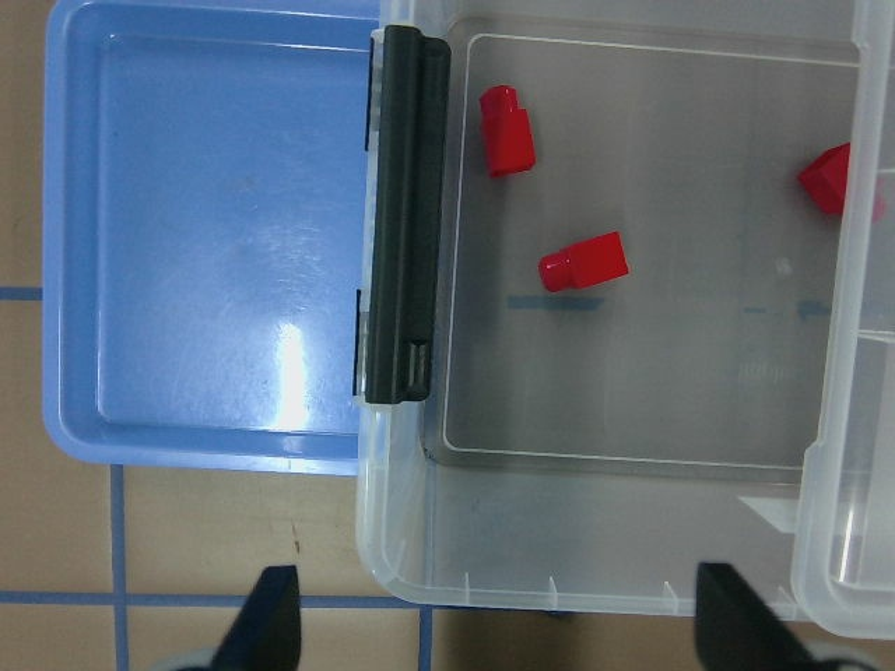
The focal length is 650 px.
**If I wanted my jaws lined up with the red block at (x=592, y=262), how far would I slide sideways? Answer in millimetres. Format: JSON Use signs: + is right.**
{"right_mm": 85}

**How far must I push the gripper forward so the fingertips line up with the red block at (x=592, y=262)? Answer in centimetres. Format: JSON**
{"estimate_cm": 29.8}

